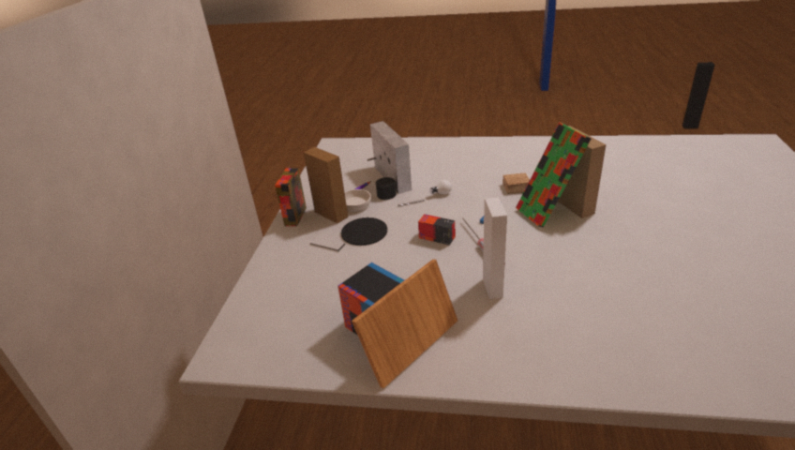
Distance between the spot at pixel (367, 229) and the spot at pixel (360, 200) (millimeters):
108
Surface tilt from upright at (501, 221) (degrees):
0
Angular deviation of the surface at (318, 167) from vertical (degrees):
0
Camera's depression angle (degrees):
34
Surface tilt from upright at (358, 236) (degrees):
90
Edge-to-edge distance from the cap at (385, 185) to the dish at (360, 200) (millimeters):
19
